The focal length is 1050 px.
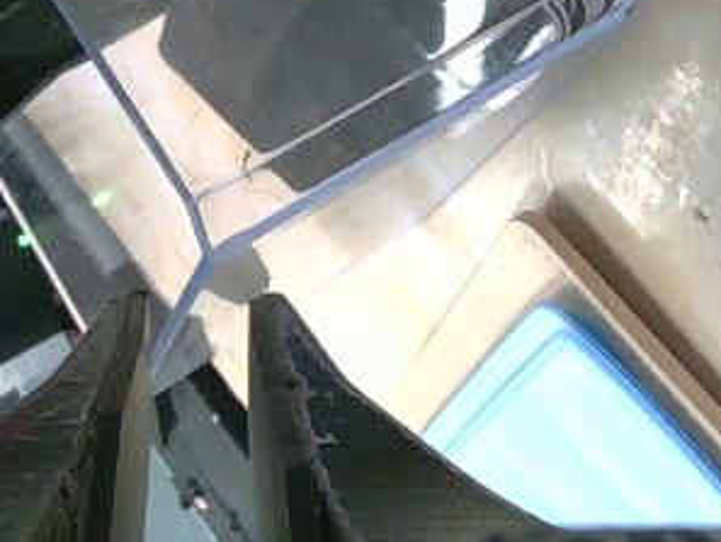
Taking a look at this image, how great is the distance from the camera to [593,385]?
165 mm

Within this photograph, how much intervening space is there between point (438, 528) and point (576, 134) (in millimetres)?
86

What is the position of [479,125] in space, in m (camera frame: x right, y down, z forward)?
(0.018, -0.023, 0.167)

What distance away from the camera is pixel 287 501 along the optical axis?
0.08m

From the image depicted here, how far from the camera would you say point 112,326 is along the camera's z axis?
0.405ft

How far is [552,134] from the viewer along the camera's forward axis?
153 millimetres

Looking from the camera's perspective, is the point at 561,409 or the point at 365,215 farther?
the point at 365,215

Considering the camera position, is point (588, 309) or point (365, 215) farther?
point (365, 215)

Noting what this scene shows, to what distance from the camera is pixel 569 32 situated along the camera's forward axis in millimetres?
126

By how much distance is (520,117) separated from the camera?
158 mm

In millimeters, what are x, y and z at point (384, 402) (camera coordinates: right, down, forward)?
(5, 31, 260)

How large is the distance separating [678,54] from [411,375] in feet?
0.41

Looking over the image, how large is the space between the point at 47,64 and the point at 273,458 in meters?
0.09

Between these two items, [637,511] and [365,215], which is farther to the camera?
[365,215]

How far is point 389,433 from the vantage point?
0.10 metres

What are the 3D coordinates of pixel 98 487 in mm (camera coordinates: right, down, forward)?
(-21, 17, 82)

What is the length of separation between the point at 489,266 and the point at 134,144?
6.89 inches

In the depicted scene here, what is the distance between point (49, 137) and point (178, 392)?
0.389ft

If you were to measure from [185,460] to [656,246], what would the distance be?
1.178ft

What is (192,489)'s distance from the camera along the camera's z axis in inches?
18.78

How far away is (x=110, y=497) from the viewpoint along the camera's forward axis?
0.08 metres
